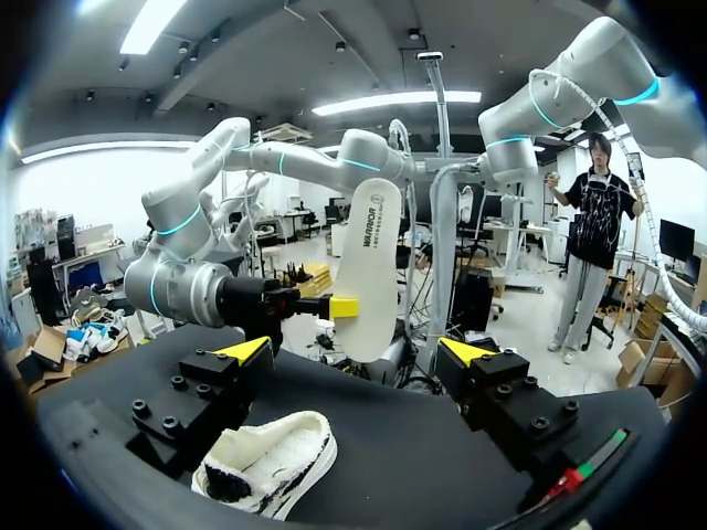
Input: In this photo, does the black tabletop @ (x=399, y=435) lie less than 0.5m from the point the shot was taken from?
A. No
B. Yes
Output: B. Yes
Input: When you look at this photo, can you tell me which of the two, the surface at (x=272, y=190) or the white insole @ (x=370, y=248), is positioned farther away from the camera that took it?
A. the white insole @ (x=370, y=248)
B. the surface at (x=272, y=190)
Output: B. the surface at (x=272, y=190)
Input: Measure how far the black tabletop @ (x=399, y=435) and the white insole @ (x=370, y=248) are from each other.
A. 1.47m
B. 0.47m
C. 0.26m
D. 0.83m
Output: C. 0.26m
Input: Estimate how far from the lens the surface at (x=273, y=125) is.
A. 2.70m
B. 14.40m
C. 4.72m
D. 8.24m
Output: C. 4.72m
Input: Checking: how far is the surface at (x=272, y=190) from the surface at (x=446, y=131)?
A. 5.81m
B. 10.73m
Output: A. 5.81m
Input: i need the depth for the surface at (x=548, y=194)
A. 3.84m
B. 1.80m
Output: A. 3.84m
Input: Which sits in front relative to the camera, the surface at (x=446, y=131) or the surface at (x=554, y=297)?
A. the surface at (x=554, y=297)
B. the surface at (x=446, y=131)
Output: B. the surface at (x=446, y=131)
Input: Find out if the surface at (x=435, y=263) is farther than 0.6m from the camera
A. Yes
B. No
Output: A. Yes
